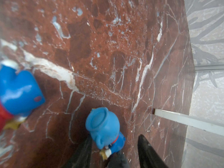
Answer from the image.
- In camera terms, does the TCP go up or down to point at the blue figurine at (105, 128)?
- Going by the hand-eye camera, the hand must shift toward the blue figurine at (105, 128) up.
